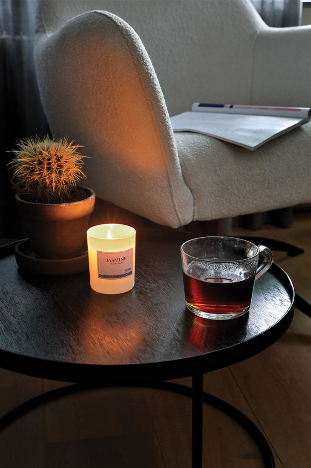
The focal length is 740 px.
[INFO] camera-nearest of the magazine page and the glass teacup: the glass teacup
[INFO] the candle in glass jar near (x=111, y=257) → the terracotta pot near (x=56, y=226) length: 11.9 centimeters
[INFO] the terracotta saucer z-depth: 107.3 centimeters
[INFO] measured depth of the candle in glass jar: 100.3 centimeters
